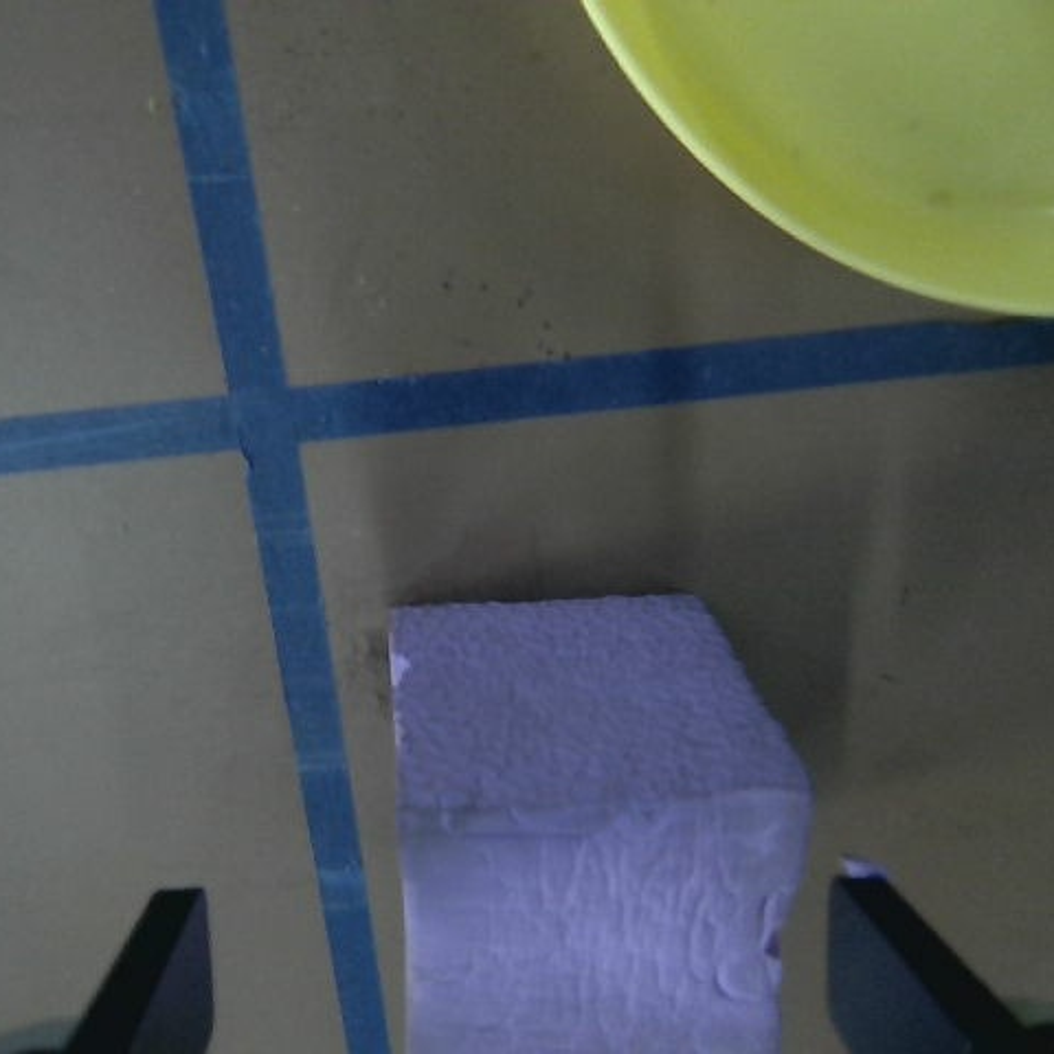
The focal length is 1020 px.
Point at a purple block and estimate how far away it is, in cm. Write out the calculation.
Location: (602, 802)
Opposite edges: (403, 837), (807, 820)
Apparent span = sqrt((807 - 403)^2 + (837 - 820)^2) = 404 px
Physical span ≈ 5.6 cm
Depth = focal length * physical span / apparent span = 1020 * 5.6 / 404 = 14.1 cm
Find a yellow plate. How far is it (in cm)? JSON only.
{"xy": [936, 141], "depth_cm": 15.4}
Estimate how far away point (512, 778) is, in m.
0.143
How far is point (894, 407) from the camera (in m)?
0.177
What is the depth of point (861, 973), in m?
0.134
